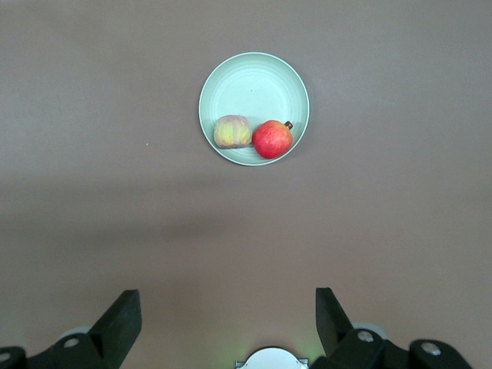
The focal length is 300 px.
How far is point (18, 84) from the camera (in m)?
0.625
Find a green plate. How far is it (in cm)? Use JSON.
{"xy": [255, 86], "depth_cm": 61.5}
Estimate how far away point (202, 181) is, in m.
0.657
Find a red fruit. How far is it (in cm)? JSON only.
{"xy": [272, 137], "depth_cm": 56.6}
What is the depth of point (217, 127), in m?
0.576
